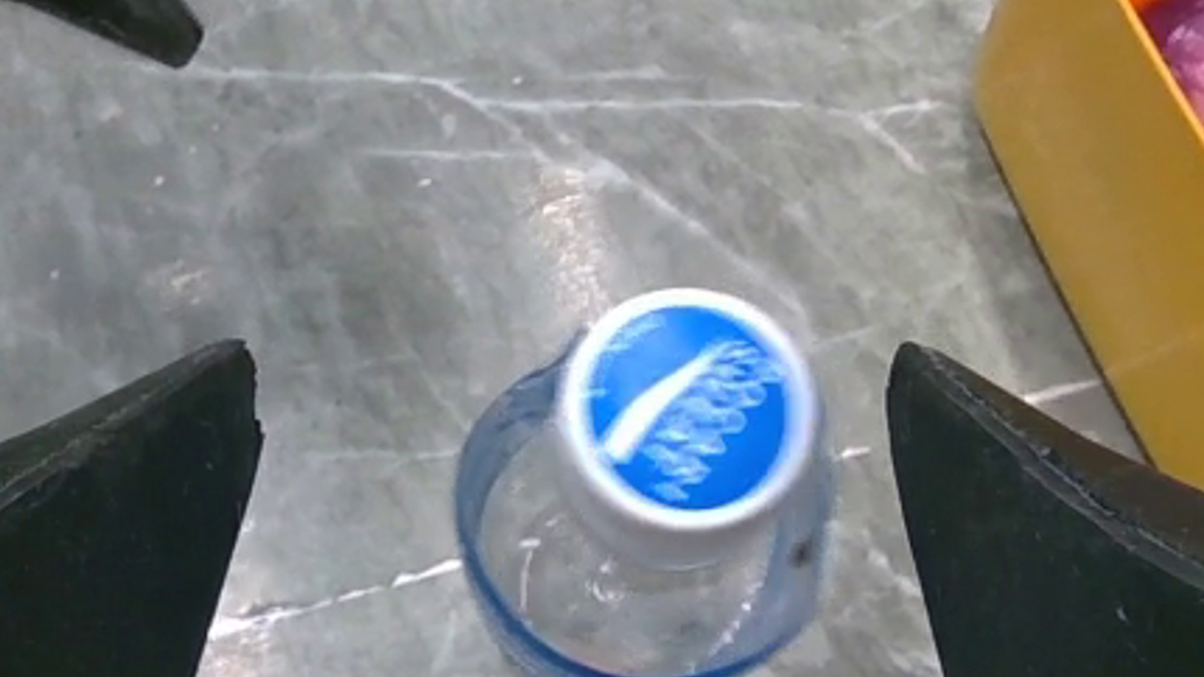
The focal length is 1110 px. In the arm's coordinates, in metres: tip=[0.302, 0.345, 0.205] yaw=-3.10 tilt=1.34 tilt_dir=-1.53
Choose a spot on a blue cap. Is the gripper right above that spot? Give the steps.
Blue cap: at (687, 404)
Going straight down, the gripper lands at: (569, 370)
Gap right in the image ≈ 0.015 m
Gap up in the image ≈ -0.012 m
Image right, in the arm's axes = (cos(yaw), sin(yaw)) = (cos(-3.10), sin(-3.10)) = (-0.999, -0.042)
Image up, in the arm's axes = (-sin(yaw), cos(yaw)) = (0.042, -0.999)
Move = gap right × image right + gap up × image up = 0.015 × (-0.999, -0.042) + (-0.012) × (0.042, -0.999) = (-0.015, 0.011) m
Goal = tip + move = (0.302, 0.345) + (-0.015, 0.011) = (0.287, 0.356) m
Distance to move = √((-0.015)² + 0.011²) = 0.019 m
Lined up (within 0.02 m)? 0.019 < 0.02, so yes
